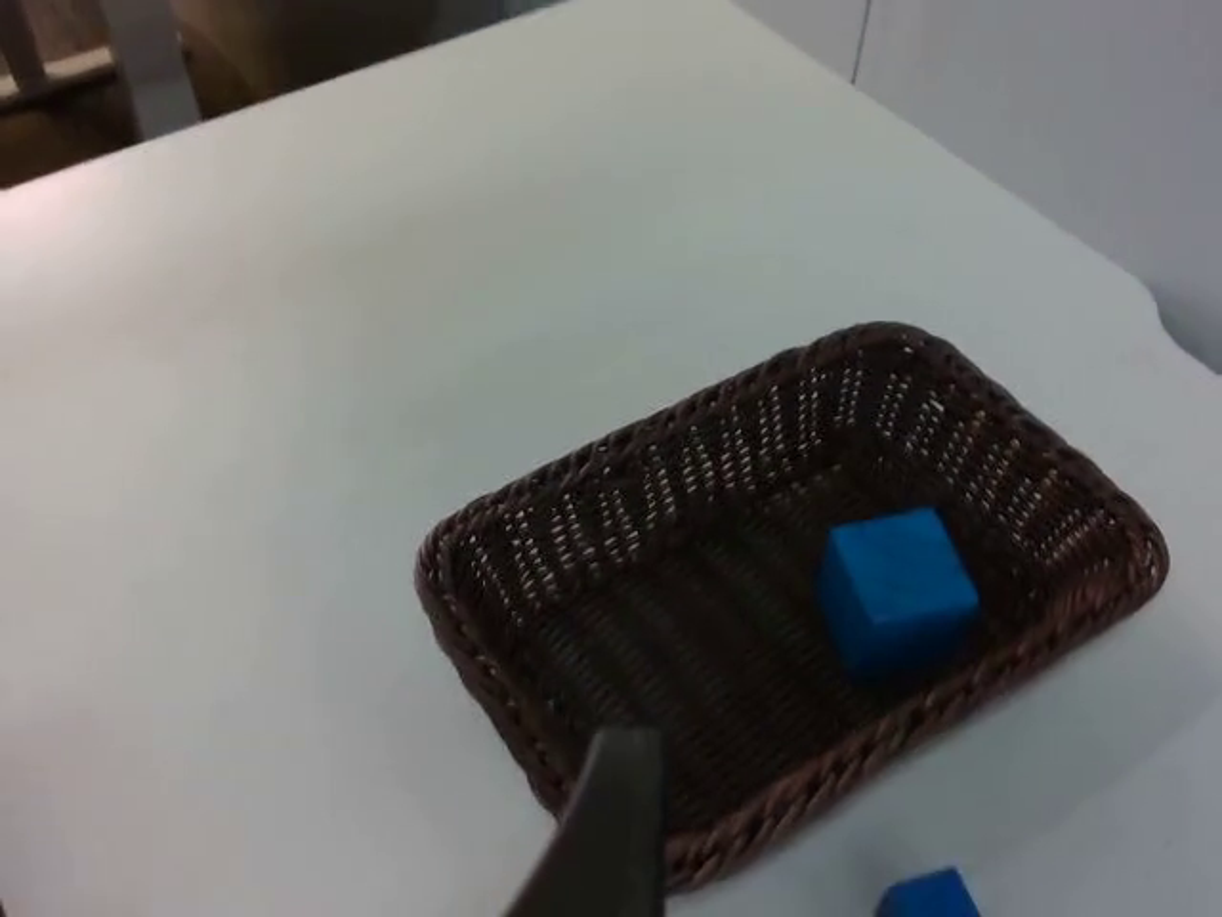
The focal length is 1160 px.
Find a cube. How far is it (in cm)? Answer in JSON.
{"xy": [896, 587], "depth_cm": 48.9}
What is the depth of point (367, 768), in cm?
50.5
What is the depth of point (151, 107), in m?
1.316
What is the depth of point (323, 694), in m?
0.528
